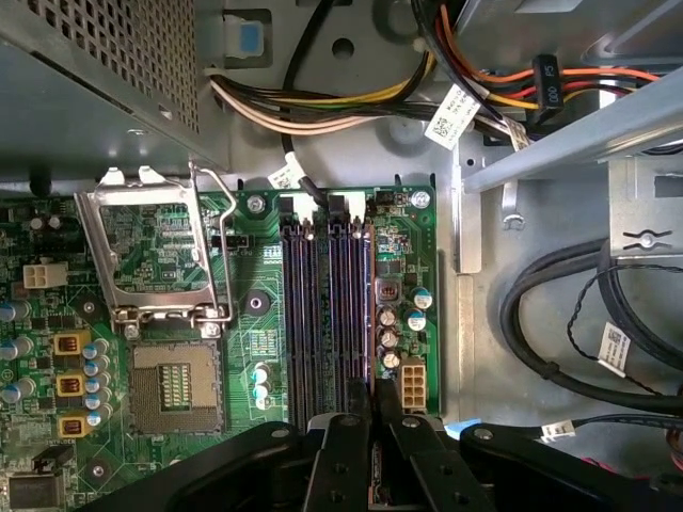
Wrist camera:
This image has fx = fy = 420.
> which direction does the white connector need to be dragged to reach the bare processor socket, right or left?
left
> For the bare processor socket, the stationary target, which direction must the small round capacitors be moved horizontally in the image?
left
> Does the bare processor socket have a width above 3 cm? Write 1 for yes and 0 for no.
1
